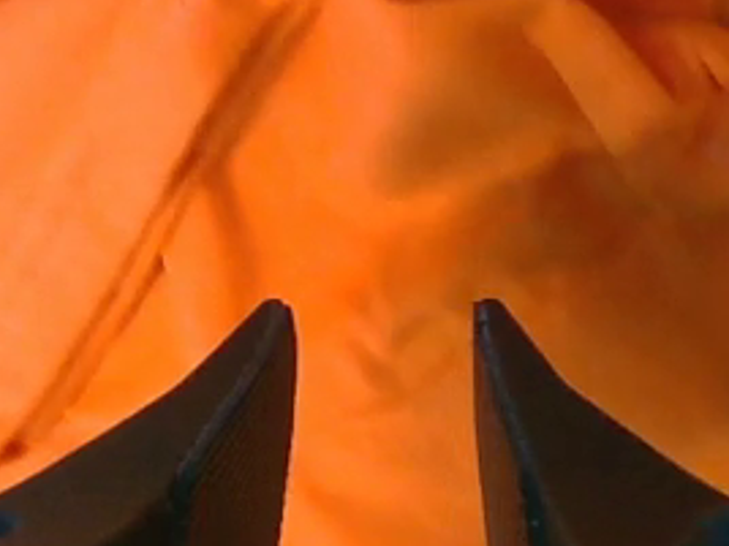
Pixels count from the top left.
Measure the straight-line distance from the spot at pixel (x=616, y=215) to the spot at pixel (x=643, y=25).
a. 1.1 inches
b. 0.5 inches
a
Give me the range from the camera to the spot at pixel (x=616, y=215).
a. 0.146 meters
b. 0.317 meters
a
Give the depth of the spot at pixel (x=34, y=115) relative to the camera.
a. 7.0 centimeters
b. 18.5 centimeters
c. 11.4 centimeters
b
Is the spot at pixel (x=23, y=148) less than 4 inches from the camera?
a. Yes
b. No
b
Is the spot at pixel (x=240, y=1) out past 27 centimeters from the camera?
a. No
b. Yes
a
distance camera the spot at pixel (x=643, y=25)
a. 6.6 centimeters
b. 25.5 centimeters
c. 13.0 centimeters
c
